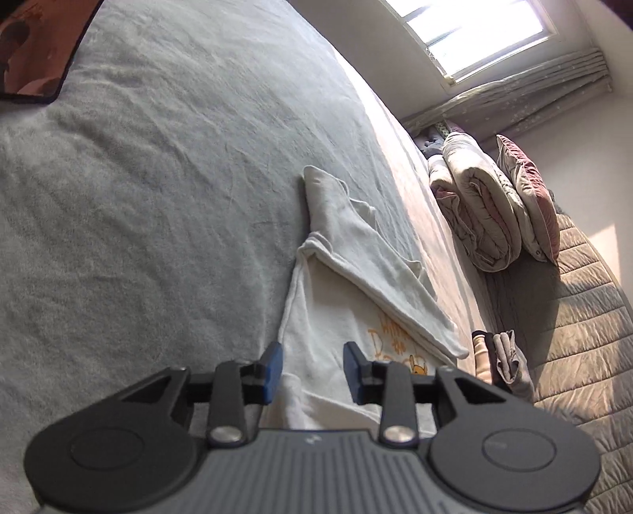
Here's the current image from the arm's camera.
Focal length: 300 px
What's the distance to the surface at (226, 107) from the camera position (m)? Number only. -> 0.256
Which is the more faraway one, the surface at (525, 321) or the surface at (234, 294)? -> surface at (525, 321)
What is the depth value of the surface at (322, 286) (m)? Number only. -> 0.251
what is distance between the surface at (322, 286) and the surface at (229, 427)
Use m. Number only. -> 0.194
